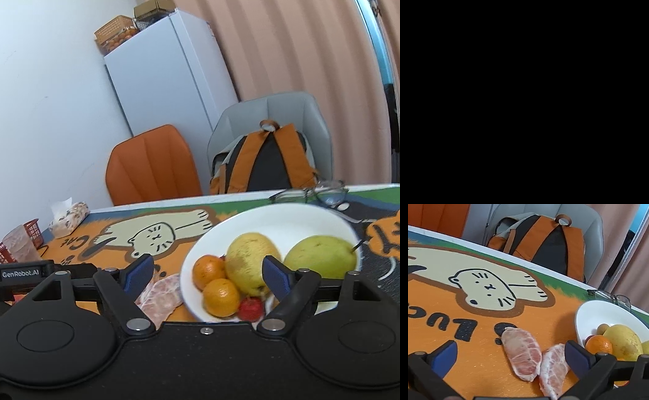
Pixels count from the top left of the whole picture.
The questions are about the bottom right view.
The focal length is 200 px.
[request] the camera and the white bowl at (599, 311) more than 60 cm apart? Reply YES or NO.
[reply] NO.
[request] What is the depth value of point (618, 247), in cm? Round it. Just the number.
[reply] 149
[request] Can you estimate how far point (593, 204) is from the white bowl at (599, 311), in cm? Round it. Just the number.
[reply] 127
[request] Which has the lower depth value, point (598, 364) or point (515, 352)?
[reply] point (598, 364)
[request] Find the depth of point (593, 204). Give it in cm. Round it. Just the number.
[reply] 131
